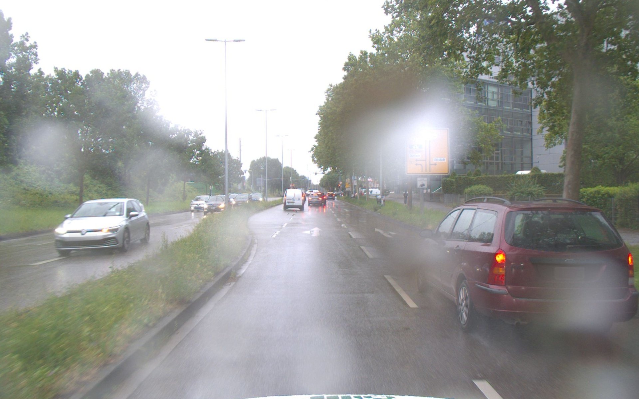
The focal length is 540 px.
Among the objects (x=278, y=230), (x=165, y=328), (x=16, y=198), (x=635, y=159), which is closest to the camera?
(x=165, y=328)

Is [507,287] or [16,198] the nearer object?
[507,287]

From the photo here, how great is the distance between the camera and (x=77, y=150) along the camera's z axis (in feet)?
118

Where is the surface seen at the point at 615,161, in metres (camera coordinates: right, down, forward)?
(19.18, -2.22, 35.45)

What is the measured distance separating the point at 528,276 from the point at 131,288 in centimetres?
448

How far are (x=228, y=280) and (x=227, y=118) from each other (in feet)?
78.2

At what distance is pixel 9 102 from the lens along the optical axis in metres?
23.5

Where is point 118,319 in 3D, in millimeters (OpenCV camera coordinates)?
(-2000, 1146, 5224)

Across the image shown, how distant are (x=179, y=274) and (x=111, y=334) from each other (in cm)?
228

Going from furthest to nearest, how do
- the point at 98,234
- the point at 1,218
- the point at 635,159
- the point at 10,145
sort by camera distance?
the point at 635,159
the point at 1,218
the point at 10,145
the point at 98,234

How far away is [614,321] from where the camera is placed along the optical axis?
4.86 meters

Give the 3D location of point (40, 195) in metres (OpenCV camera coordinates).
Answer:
(-22.10, -0.06, 41.70)

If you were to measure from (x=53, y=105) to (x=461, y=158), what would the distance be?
94.1ft

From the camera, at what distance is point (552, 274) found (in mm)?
4942

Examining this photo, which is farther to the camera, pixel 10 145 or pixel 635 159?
pixel 635 159

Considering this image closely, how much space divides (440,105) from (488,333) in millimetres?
35327

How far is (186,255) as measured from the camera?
350 inches

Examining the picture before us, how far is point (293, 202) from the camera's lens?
46122mm

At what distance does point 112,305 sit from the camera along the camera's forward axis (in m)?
5.41

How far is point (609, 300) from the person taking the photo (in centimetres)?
428

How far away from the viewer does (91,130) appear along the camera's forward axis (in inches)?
1676

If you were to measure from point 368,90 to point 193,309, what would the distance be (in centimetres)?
3036

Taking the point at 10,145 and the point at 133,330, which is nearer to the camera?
the point at 133,330
